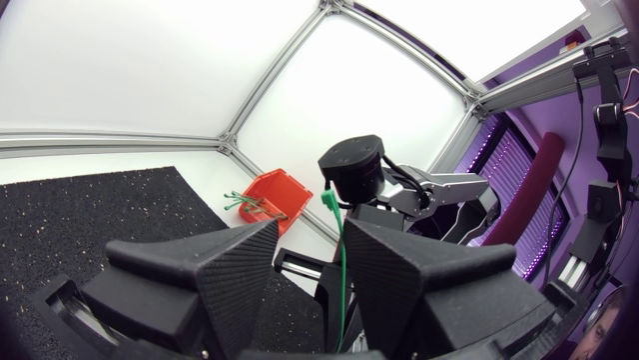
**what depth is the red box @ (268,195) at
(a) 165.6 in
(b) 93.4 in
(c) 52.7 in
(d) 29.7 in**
(d) 29.7 in

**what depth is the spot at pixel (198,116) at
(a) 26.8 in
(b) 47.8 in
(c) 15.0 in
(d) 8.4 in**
(a) 26.8 in

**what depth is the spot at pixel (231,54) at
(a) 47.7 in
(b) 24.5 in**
(b) 24.5 in

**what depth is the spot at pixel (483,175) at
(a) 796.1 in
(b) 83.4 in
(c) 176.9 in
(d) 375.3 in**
(b) 83.4 in

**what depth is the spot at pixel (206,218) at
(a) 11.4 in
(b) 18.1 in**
(b) 18.1 in

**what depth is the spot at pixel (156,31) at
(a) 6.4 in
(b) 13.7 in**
(b) 13.7 in

